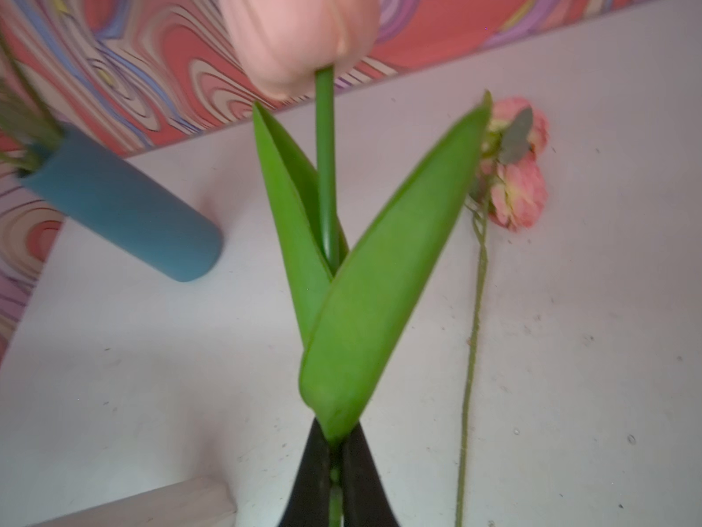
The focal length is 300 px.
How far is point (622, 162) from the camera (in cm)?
31.3
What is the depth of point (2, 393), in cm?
51.3
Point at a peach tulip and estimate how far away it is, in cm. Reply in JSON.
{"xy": [291, 35], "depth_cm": 7.2}
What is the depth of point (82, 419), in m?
0.431
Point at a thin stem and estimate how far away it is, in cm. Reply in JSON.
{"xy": [326, 166], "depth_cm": 8.3}
